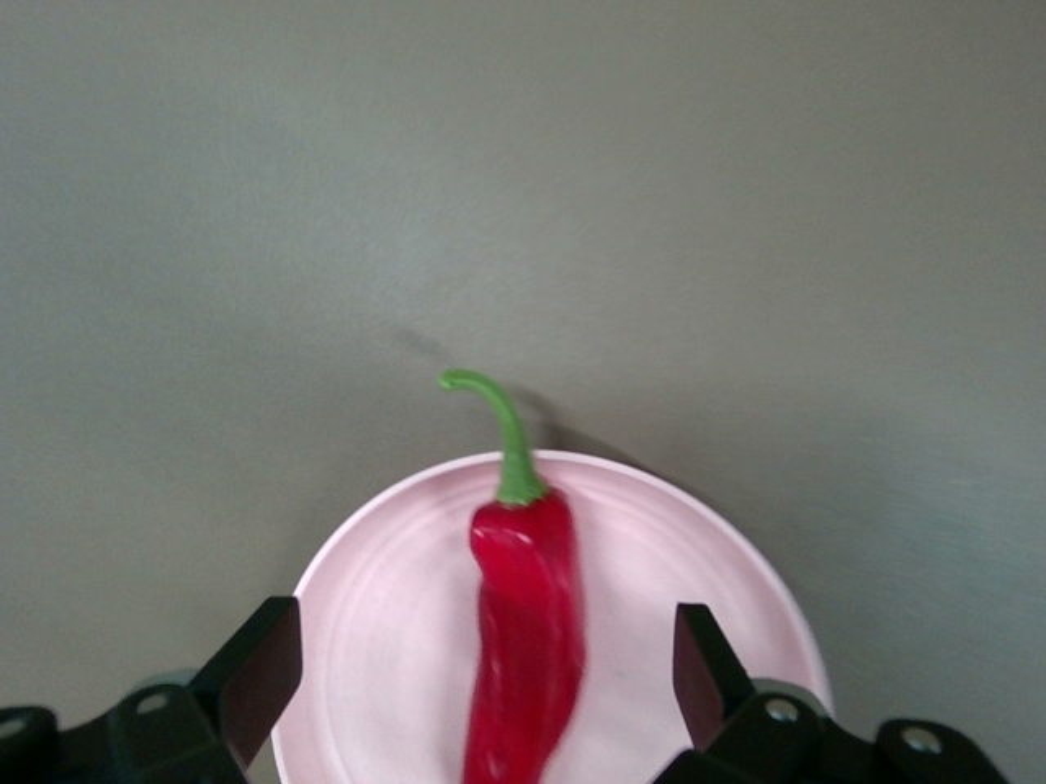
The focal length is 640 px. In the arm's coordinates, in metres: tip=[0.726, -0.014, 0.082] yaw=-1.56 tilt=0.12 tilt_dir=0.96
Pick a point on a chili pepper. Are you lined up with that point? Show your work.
Chili pepper: at (520, 534)
Where the gripper would land: (510, 584)
Error right in the picture ≈ 0.004 m
Error up in the picture ≈ 0.016 m
Picture right, in the arm's axes = (cos(yaw), sin(yaw)) = (cos(-1.56), sin(-1.56)) = (0.011, -1.000)
Picture up, in the arm's axes = (-sin(yaw), cos(yaw)) = (1.000, 0.011)
Move = error right × picture right + error up × picture up = 0.004 × (0.011, -1.000) + 0.016 × (1.000, 0.011) = (0.016, -0.004) m
Target = tip + move = (0.726, -0.014) + (0.016, -0.004) = (0.742, -0.018) m
Distance to move = √(0.016² + (-0.004)²) = 0.016 m
Lined up (within 0.02 m)? 0.016 < 0.02, so yes
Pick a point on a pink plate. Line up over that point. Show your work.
Pink plate: at (376, 714)
Where the gripper would land: (510, 584)
Error right in the picture ≈ -0.059 m
Error up in the picture ≈ -0.063 m
Picture right, in the arm's axes = (cos(yaw), sin(yaw)) = (cos(-1.56), sin(-1.56)) = (0.011, -1.000)
Picture up, in the arm's axes = (-sin(yaw), cos(yaw)) = (1.000, 0.011)
Move = error right × picture right + error up × picture up = -0.059 × (0.011, -1.000) + (-0.063) × (1.000, 0.011) = (-0.064, 0.058) m
Target = tip + move = (0.726, -0.014) + (-0.064, 0.058) = (0.662, 0.044) m
Distance to move = √((-0.064)² + 0.058²) = 0.086 m
Lined up already (within 0.02 m)? 0.086 ≥ 0.02, so no
